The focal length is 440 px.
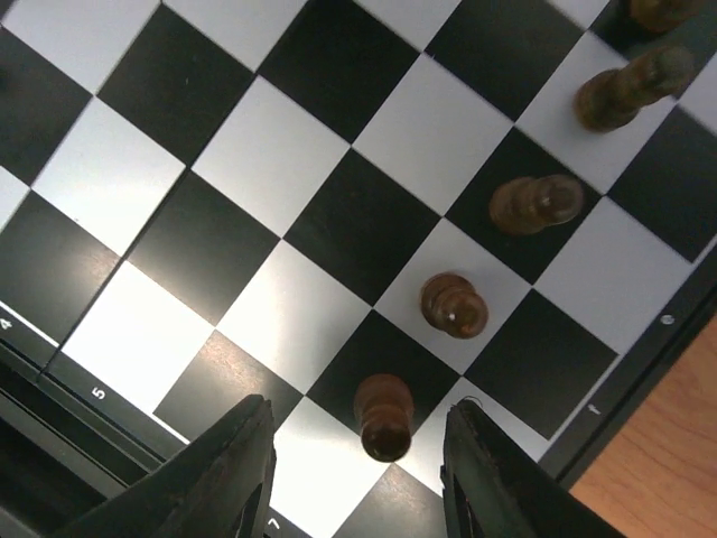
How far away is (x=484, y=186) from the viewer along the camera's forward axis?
4.72 inches

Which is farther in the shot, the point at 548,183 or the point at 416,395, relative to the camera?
the point at 416,395

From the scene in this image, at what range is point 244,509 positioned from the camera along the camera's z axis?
0.08m

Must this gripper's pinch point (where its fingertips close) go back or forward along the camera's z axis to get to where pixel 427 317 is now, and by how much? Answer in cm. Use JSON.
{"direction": "forward", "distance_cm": 2.0}

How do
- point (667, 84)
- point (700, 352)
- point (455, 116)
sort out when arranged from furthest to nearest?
point (700, 352), point (455, 116), point (667, 84)

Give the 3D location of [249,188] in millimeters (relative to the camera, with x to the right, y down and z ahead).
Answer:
(-30, -22, 121)

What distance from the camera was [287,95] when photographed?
119 mm

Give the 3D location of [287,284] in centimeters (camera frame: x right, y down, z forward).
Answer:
(-2.0, 0.4, 12.2)

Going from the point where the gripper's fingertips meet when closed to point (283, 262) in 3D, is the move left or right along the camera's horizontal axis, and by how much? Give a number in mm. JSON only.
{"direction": "left", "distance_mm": 22}

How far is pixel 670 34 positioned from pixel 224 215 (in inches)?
5.13

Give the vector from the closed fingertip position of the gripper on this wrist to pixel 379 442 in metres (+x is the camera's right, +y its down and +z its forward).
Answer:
(0.003, 0.005, 0.003)

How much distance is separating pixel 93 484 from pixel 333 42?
176 millimetres

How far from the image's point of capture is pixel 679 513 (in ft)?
0.47

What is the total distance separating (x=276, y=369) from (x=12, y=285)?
7.9cm

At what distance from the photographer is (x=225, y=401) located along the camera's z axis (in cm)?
12.5

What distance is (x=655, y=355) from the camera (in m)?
0.12

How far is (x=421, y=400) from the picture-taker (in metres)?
0.12

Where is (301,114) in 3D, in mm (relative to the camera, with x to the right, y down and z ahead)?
(-16, -42, 119)

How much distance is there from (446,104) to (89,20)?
100 mm

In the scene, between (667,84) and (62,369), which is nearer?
(667,84)

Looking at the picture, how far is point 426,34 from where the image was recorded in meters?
0.12

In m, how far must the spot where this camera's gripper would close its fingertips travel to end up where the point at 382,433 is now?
0.006

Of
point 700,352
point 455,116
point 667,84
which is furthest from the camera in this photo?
point 700,352

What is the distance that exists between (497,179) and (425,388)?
0.06 meters

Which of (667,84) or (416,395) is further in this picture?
(416,395)

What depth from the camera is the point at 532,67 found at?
4.64 inches
